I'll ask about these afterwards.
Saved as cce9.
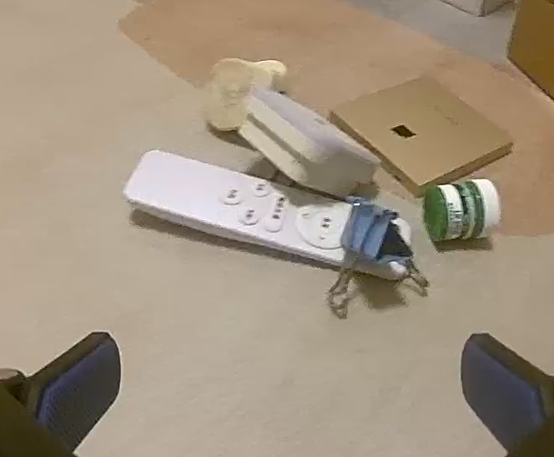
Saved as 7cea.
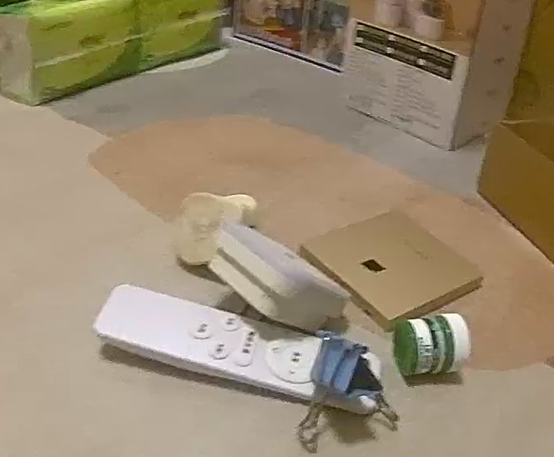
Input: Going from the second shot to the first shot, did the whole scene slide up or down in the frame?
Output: up
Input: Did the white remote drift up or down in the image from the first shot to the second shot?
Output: down
